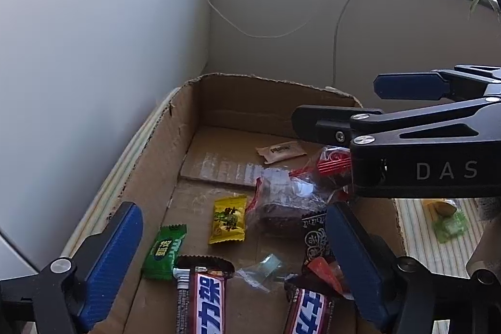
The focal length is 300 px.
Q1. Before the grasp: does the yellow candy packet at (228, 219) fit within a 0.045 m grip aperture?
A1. yes

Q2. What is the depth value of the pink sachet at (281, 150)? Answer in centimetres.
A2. 28.7 cm

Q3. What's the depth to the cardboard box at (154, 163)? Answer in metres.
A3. 0.214 m

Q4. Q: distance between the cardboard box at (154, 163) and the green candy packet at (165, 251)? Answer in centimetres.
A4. 6.5 cm

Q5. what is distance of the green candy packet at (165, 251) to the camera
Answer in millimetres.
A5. 191 mm

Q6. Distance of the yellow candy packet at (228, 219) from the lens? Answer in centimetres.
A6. 21.6 cm

